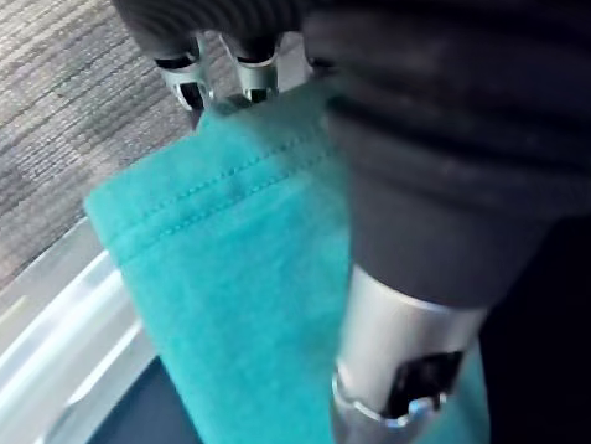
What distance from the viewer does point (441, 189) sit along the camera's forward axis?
0.173 feet

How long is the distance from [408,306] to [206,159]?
0.174ft

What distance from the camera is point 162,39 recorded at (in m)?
0.100

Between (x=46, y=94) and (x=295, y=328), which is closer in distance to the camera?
(x=295, y=328)

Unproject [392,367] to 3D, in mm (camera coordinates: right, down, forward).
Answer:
(19, 29, 73)

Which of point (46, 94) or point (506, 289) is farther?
point (46, 94)

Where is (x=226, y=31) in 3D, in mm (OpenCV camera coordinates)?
(-16, -43, 86)

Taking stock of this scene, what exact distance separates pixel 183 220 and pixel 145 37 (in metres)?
0.057

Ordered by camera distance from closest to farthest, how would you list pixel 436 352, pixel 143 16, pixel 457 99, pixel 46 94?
pixel 457 99 → pixel 436 352 → pixel 143 16 → pixel 46 94

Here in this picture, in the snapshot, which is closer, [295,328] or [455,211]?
[455,211]

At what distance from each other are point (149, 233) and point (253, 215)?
23mm

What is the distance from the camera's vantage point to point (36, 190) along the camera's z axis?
320 millimetres

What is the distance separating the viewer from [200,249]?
7.9 centimetres

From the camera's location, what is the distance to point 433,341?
68mm

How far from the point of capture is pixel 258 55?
14.3 cm

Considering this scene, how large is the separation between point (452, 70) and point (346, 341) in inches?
2.23

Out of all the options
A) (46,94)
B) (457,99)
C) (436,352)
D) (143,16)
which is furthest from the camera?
(46,94)

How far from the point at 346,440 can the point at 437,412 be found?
23 millimetres

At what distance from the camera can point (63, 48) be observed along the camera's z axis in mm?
299

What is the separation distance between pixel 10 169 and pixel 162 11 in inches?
11.93

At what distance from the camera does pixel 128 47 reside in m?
0.313

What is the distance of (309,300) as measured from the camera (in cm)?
8.9

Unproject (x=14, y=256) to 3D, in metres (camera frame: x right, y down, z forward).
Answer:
(-0.246, 0.030, 0.328)
